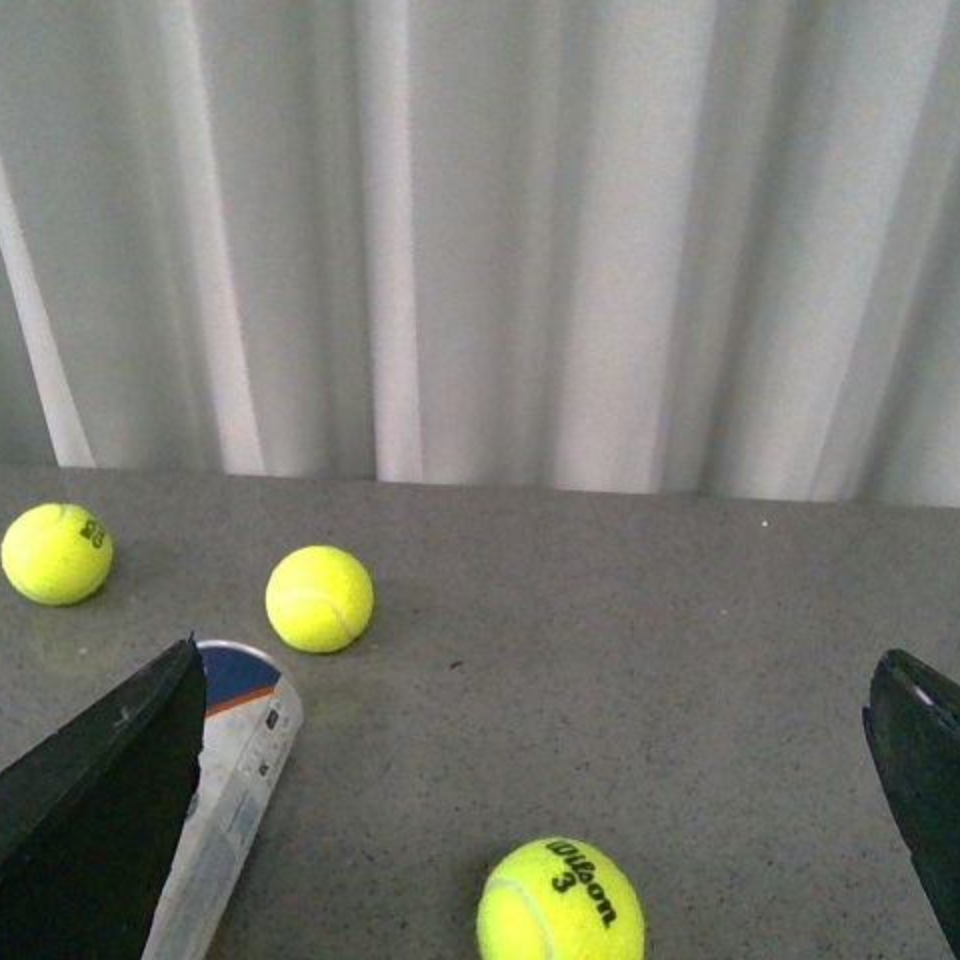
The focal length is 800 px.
Operator: Left/right offset of the yellow tennis ball at (563, 905) with respect to the end effector (cm)? Roughly is fine.
Robot: right 3cm
Operator: Estimate how far from the lens the yellow tennis ball at (563, 905) is. In cm, please. Roughly is fine.
Robot: about 30cm
Operator: How big a vertical shift, in the tool frame, aims the gripper at the yellow tennis ball at (563, 905) (cm)? Roughly is fine.
Robot: down 21cm
